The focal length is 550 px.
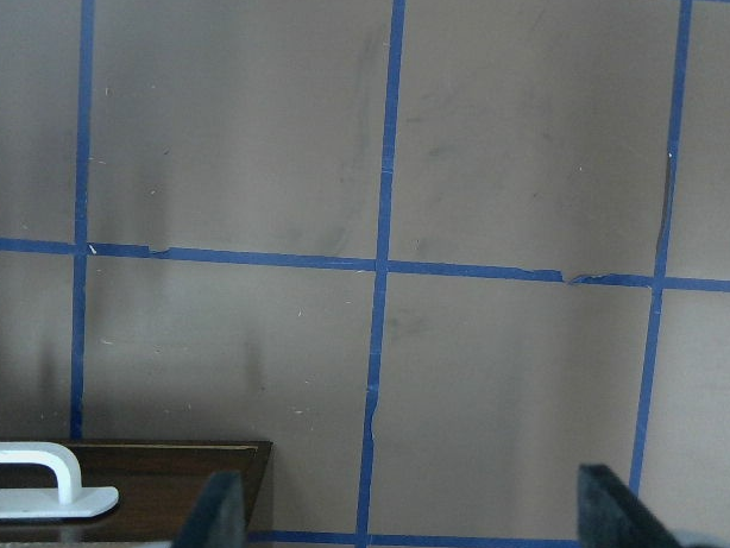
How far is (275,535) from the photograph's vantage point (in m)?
0.474

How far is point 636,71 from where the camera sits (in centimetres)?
45.7

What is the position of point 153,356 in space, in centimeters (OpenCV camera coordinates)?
(-17.4, 6.8, 45.5)

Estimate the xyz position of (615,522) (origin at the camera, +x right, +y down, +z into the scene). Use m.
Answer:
(0.056, 0.055, 0.122)

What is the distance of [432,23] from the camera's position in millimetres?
445

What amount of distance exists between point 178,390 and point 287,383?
90 millimetres

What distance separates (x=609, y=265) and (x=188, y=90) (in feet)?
1.232

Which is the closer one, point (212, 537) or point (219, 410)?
point (212, 537)

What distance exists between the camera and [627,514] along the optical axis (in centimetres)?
11.7

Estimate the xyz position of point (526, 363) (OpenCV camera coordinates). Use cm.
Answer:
(13.8, 7.7, 47.3)

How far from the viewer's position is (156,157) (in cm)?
44.2

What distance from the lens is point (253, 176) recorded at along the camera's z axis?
44.7cm

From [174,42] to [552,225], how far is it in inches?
13.36

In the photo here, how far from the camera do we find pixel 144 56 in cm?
43.5

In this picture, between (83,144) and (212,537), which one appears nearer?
(212,537)

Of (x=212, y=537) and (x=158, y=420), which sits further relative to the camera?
(x=158, y=420)

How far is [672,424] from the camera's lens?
485mm

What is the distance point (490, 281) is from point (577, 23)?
221 millimetres

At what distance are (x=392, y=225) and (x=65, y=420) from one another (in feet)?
1.036

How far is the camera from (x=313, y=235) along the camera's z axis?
45.4 centimetres

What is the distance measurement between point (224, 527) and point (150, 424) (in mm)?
371
